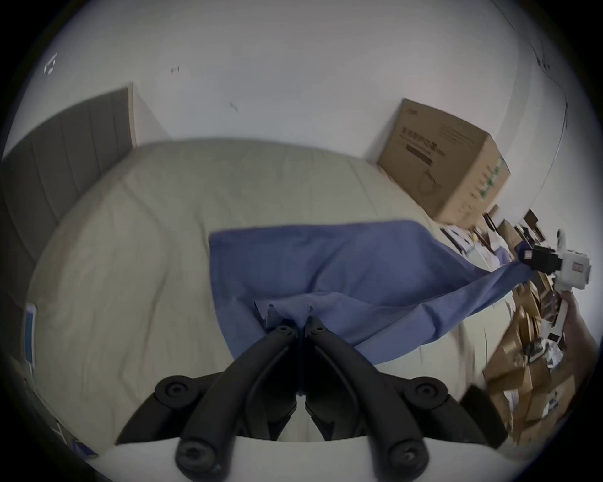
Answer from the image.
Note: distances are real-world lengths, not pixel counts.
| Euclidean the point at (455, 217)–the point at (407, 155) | 423mm |
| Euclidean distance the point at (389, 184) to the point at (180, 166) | 905mm |
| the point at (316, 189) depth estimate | 542mm |
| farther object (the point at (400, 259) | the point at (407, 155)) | the point at (407, 155) |
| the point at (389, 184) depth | 793mm |
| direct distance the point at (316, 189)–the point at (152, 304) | 509mm |
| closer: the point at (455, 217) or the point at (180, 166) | the point at (180, 166) |
